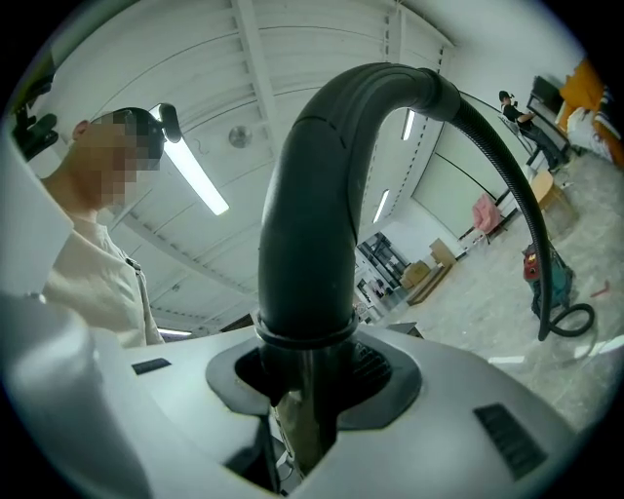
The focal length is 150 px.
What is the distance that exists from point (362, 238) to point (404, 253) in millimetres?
2526

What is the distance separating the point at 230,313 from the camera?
13.596 ft

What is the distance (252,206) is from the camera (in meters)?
1.993

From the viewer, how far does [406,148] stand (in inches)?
111.69

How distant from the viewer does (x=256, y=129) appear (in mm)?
1263

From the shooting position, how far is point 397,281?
773.3 centimetres

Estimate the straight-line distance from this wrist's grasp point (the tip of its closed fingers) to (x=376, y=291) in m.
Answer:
10.350

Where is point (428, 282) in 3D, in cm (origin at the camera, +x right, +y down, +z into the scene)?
(357.0, 102.1, 386.0)

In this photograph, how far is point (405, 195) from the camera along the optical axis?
442.8 cm

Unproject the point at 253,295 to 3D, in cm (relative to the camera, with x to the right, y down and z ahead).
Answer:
(-166.8, 128.7, 382.3)

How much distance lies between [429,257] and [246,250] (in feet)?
19.572

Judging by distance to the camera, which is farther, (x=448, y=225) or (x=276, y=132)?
(x=448, y=225)

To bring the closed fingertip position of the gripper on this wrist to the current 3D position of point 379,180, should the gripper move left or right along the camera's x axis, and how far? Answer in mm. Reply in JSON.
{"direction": "right", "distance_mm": 1643}

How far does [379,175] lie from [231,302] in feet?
16.634

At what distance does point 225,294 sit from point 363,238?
466.8cm

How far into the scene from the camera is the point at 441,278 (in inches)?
142.63

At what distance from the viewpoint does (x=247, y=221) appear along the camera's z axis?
2148 mm

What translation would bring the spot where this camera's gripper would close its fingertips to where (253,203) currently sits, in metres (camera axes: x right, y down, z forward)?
(-0.850, -0.708, 1.859)

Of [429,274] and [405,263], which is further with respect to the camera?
[405,263]

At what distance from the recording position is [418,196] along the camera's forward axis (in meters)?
4.141

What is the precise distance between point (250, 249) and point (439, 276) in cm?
522.1

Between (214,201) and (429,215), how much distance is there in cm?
551.9

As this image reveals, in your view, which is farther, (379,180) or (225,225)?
(379,180)

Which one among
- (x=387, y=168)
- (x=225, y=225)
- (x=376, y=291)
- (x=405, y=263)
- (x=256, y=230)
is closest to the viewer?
(x=225, y=225)

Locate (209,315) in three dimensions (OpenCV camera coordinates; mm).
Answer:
(-3001, 1903, 3535)

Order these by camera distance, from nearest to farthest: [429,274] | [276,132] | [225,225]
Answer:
[276,132], [225,225], [429,274]

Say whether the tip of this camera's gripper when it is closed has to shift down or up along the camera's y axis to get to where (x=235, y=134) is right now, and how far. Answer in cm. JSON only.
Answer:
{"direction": "up", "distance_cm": 99.5}
